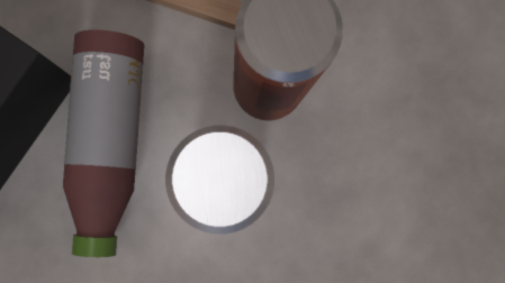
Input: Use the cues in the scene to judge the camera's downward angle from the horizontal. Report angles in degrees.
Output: 83
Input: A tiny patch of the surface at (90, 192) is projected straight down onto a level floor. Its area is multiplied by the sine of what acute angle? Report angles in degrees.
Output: 71
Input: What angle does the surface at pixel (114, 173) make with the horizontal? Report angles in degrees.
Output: 37
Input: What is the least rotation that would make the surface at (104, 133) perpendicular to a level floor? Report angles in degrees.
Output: 74
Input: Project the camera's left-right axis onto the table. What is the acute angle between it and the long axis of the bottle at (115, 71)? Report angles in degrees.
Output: 87
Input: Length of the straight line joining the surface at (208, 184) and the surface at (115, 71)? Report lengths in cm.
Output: 13.4
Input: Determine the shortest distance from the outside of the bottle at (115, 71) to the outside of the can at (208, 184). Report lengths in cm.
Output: 3.6
